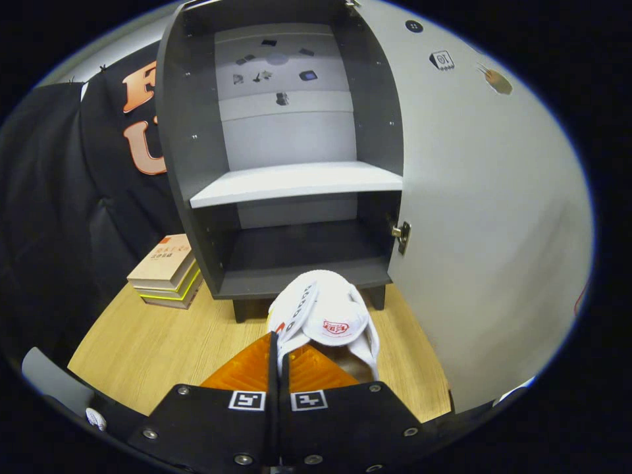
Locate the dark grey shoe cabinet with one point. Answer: <282, 263>
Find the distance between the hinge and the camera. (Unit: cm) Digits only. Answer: 31.6
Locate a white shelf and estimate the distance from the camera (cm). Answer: <294, 183>, 30.4 centimetres
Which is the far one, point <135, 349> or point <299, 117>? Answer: point <299, 117>
